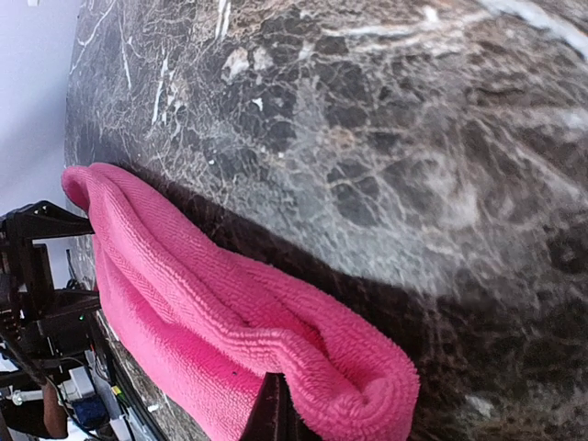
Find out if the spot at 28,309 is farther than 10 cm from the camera yes
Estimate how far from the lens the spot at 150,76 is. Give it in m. about 0.16 m
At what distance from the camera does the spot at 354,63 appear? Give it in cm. about 8 cm
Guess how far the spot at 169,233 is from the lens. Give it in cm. about 12 cm
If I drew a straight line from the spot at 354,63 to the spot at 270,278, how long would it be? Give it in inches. about 3 in
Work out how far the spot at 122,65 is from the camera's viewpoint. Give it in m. about 0.20 m
